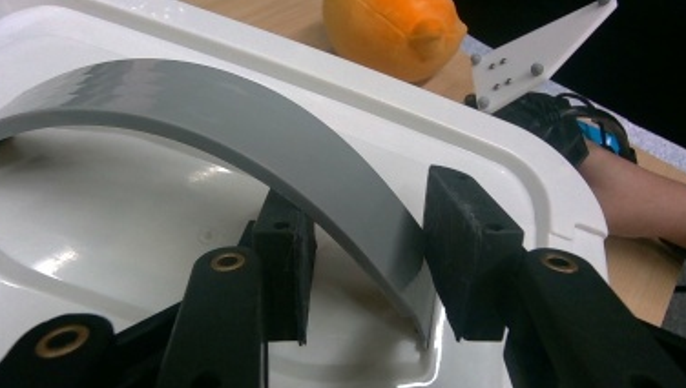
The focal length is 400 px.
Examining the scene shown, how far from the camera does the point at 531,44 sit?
0.247 metres

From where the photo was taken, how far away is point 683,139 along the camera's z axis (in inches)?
22.26

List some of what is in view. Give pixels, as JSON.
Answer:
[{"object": "white lid", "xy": [511, 159]}, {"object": "mid-grey arched handle", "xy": [249, 139]}]

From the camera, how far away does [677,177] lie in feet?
1.391

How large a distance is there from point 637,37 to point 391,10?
0.378m

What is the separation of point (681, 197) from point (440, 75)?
9.80 inches

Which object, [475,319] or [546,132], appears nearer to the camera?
[475,319]

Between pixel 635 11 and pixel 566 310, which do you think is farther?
pixel 635 11

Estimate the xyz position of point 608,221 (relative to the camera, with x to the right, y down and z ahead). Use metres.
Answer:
(0.191, 0.020, 0.288)

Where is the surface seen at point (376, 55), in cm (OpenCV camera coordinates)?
(3.2, -13.2, 37.6)

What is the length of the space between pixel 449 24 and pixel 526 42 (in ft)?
0.423

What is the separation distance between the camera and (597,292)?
0.201 ft

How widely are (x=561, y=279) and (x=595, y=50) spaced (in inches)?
24.18

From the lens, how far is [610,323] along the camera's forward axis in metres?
0.055

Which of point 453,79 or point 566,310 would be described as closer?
point 566,310

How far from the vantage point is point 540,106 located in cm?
24.5

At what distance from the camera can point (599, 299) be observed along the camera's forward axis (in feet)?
0.196

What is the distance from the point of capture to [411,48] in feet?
1.190
